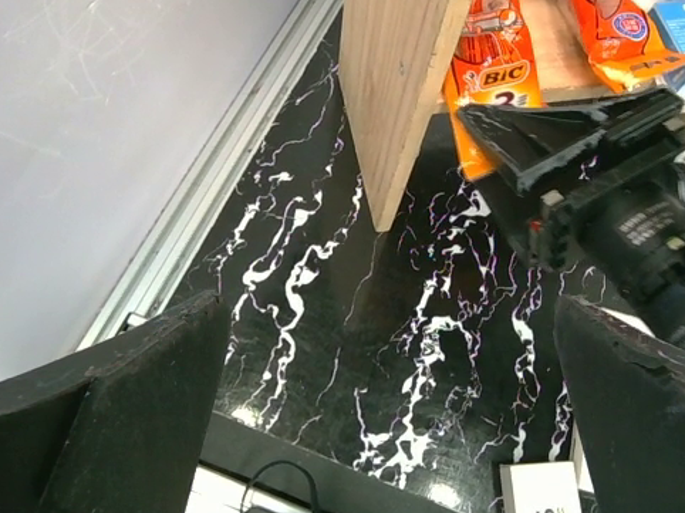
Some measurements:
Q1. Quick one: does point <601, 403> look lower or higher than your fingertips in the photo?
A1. lower

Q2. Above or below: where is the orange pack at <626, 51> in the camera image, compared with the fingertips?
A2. above

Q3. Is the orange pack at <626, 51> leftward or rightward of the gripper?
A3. right

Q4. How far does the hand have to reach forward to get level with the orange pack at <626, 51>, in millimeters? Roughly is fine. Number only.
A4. 260

